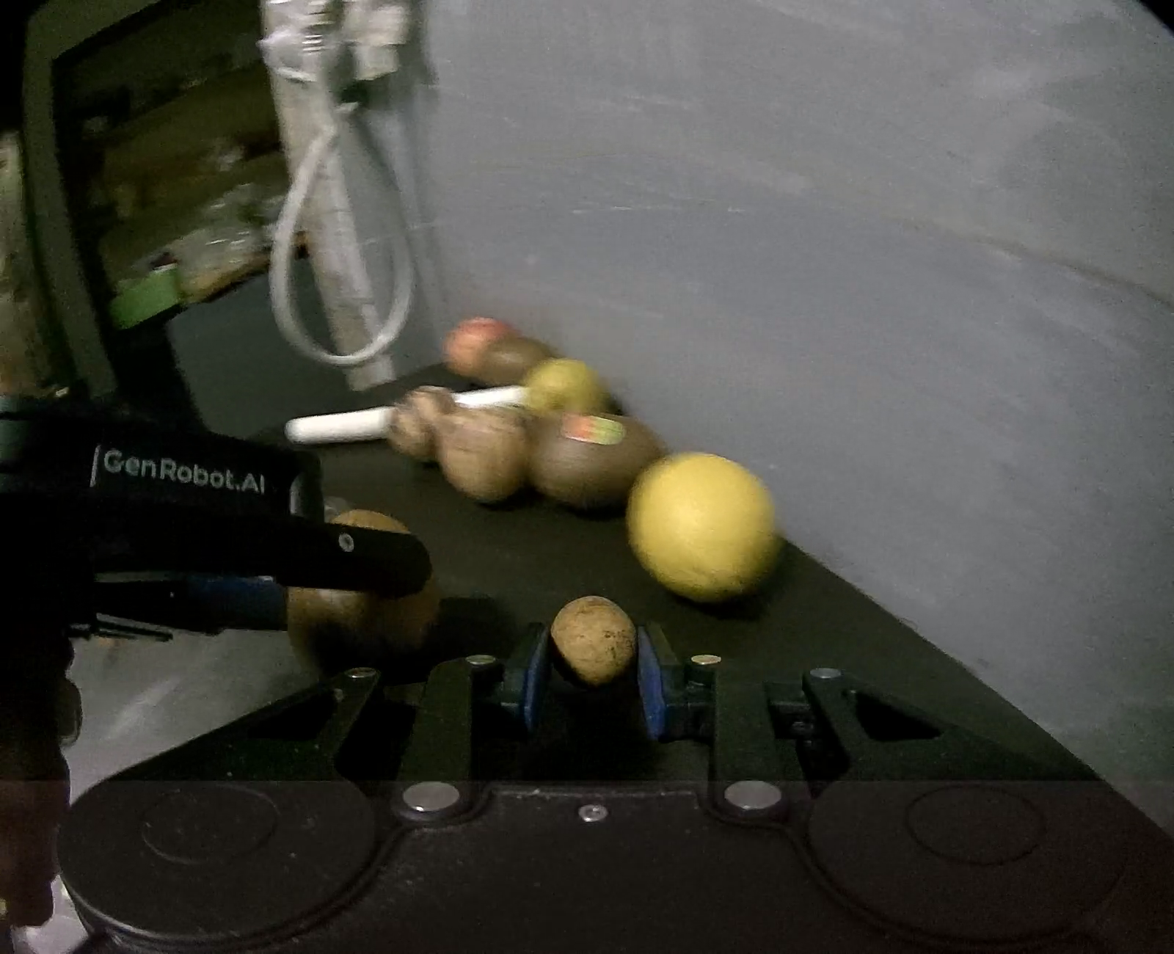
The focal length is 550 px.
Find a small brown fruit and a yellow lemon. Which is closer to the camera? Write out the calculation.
Small brown fruit: pixel (593, 639), depth ≈ 13.9 cm
Yellow lemon: pixel (701, 525), depth ≈ 19.1 cm
Compare the depths: 13.9 < 19.1
Answer: small brown fruit
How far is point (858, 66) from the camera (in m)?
0.114
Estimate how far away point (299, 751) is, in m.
0.061
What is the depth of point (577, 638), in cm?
14.0
